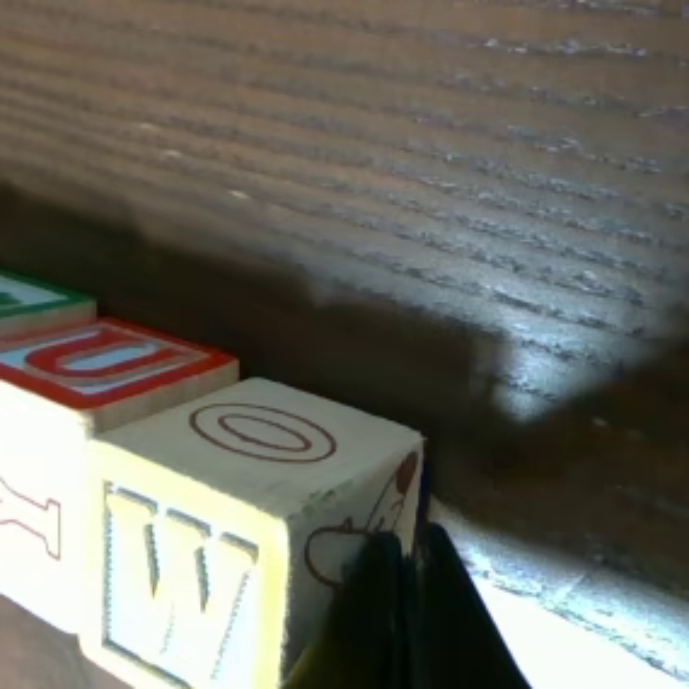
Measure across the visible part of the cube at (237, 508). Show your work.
Actual size ≈ 4.2 cm
Opposite edges: (96, 661), (335, 404)
Size in pixels = sqrt((335 - 96)^2 + (661 - 404)^2) = 351 px
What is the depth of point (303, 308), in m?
0.111
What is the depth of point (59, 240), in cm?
13.3
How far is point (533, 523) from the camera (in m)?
0.101
